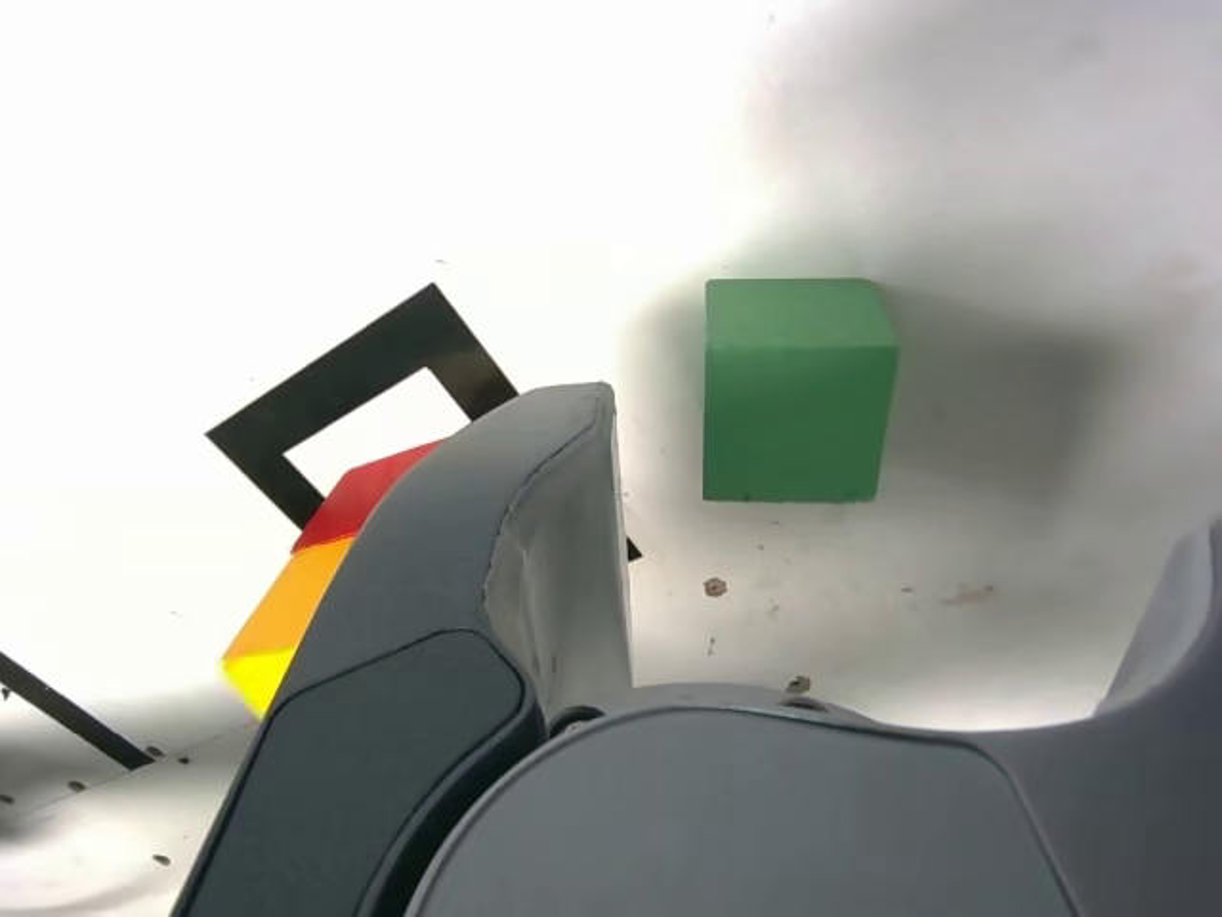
Input: Tell me how long the green cube is, end to end. (Unit: centimeters)
Output: 5.4 cm
Input: Give me the range from the camera to the green cube. (Unit: centimeters)
Output: 15.4 cm
Input: Do you know how wide the green cube is? (Unit: centimeters)
Output: 3.9 cm
